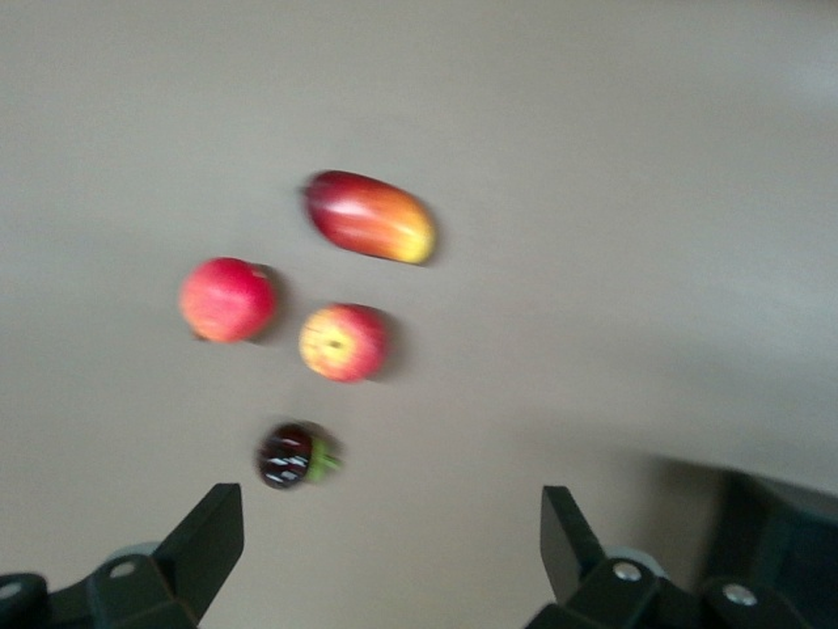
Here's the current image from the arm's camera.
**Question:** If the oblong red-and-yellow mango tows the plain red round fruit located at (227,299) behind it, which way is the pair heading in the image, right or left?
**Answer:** Right

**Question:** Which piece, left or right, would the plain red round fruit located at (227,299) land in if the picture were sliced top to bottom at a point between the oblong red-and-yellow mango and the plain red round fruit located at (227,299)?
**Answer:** Left

